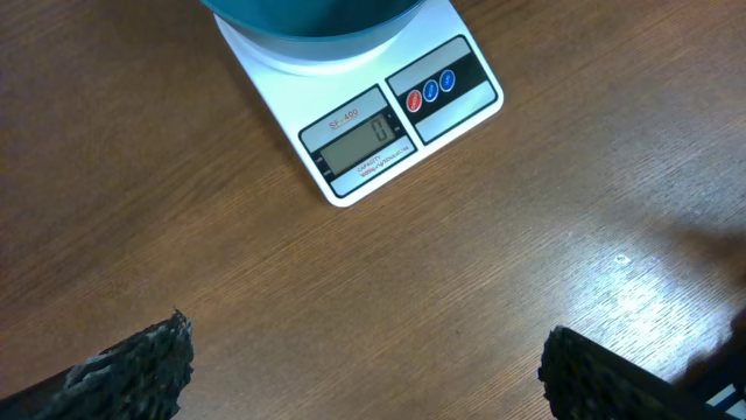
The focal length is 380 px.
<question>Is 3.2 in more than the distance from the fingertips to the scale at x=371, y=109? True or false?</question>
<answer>false</answer>
